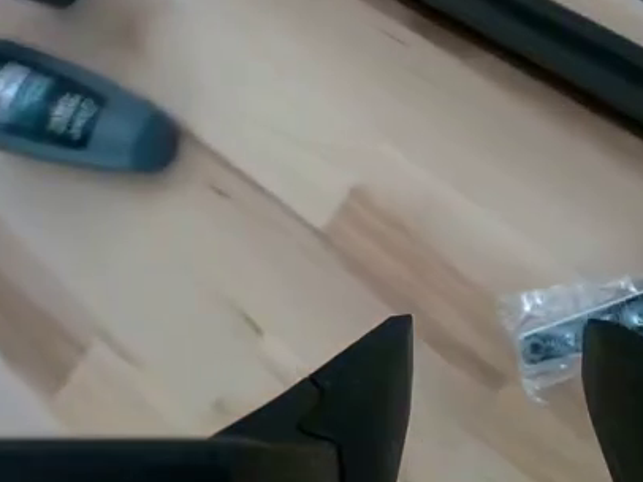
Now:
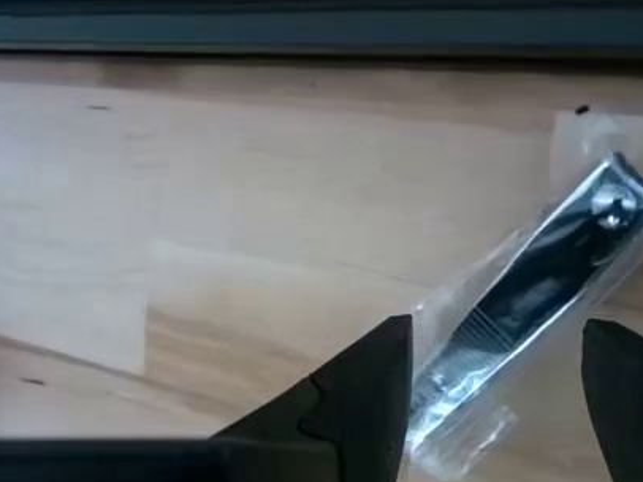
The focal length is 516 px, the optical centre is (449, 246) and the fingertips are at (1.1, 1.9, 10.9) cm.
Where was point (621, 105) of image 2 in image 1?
out of view
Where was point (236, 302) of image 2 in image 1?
[433, 218]
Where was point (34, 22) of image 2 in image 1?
out of view
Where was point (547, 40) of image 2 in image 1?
out of view
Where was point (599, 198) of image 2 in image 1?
out of view
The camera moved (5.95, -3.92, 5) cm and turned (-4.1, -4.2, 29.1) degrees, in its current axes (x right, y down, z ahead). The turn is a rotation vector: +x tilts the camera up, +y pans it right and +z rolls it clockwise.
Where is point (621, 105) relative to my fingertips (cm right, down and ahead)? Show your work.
Same point in image 1: out of view, so can't triangulate
Depth ≈ 10.8 cm
Right of the camera = (x − centre x) × depth ÷ focal length = (621 − 449) × 10.8 ÷ 516 = 3.6 cm
Down from the camera = (y − centre y) × depth ÷ focal length = (105 − 246) × 10.8 ÷ 516 = -3.0 cm
Offset = (right, down, depth) − fingertips = (3.6, -3.0, 10.8) − (1.1, 1.9, 10.9) = (2.5, -4.9, -0.1) cm
Would the fingertips close on that exact spot? no
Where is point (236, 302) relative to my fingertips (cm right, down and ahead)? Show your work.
Same point in image 1: (433, 218)
Lens distortion: small
Without the rotation = (433, 218) rotated by (4.1, 4.2, -29.1) degrees = (448, 184)
Disparity in x = 448 − 236 = 212 px
Pixels from centre = 448 − 449 = -1 px
Depth = (focal length × move right − pixels from centre × move ahead) ÷ disparity = (516 × 5.95 − (-1) × 5) ÷ 212 = (3070.2 − (-5)) ÷ 212 = 3075.2 ÷ 212 = 14.5 cm
Right of the camera = (x − centre x) × depth ÷ focal length = (236 − 449) × 14.5 ÷ 516 = -6.0 cm
Down from the camera = (y − centre y) × depth ÷ focal length = (302 − 246) × 14.5 ÷ 516 = 1.6 cm
Offset = (right, down, depth) − fingertips = (-6.0, 1.6, 14.5) − (1.1, 1.9, 10.9) = (-7.1, -0.3, 3.6) cm
Would the fingertips close on that exact spot? no
